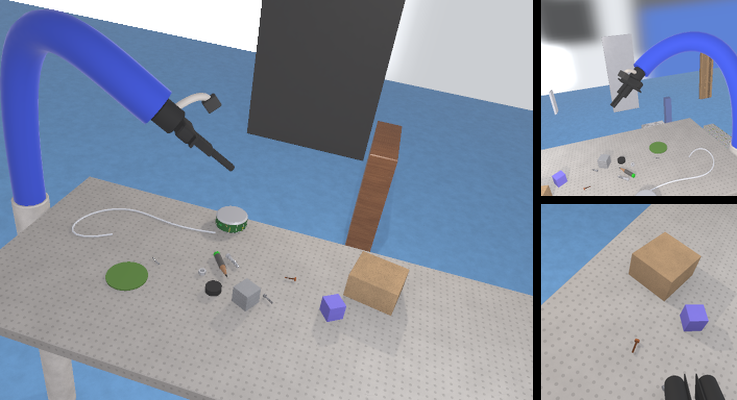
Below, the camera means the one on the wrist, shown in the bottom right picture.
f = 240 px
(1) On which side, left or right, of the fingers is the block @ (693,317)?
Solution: Right.
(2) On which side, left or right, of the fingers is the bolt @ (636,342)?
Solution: Left.
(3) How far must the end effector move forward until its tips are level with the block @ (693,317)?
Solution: ~35 cm.
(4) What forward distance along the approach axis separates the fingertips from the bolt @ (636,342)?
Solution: ~32 cm.
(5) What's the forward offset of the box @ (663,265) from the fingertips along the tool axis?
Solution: ~40 cm.
